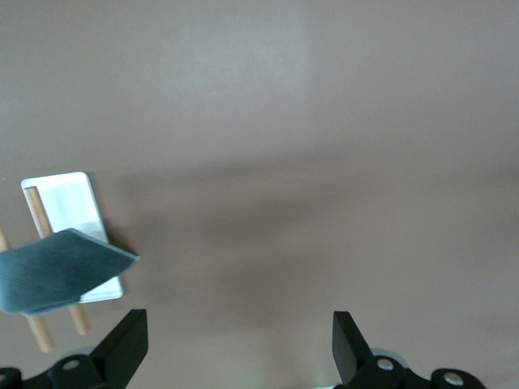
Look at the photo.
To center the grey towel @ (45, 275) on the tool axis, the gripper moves 308 millimetres left and 77 millimetres down.
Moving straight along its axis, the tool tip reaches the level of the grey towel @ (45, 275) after 287 millimetres.
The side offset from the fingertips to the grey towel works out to 308 millimetres left.
